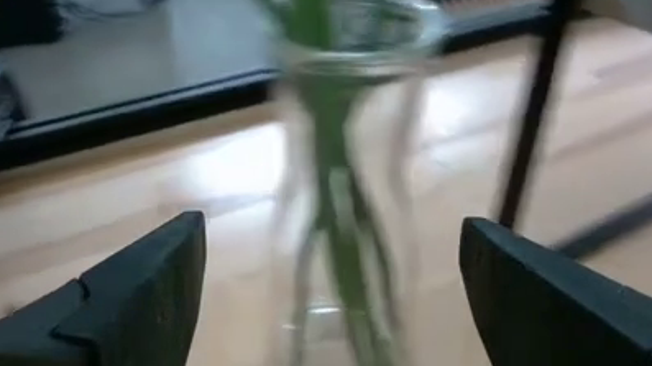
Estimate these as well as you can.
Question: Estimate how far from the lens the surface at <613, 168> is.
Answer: Roughly 318 mm

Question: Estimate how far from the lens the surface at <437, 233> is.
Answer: Roughly 277 mm

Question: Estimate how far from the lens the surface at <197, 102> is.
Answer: Roughly 352 mm

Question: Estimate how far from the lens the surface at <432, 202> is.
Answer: Roughly 294 mm

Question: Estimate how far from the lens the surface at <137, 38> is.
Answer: Roughly 2382 mm

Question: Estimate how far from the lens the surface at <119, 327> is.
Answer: Roughly 65 mm

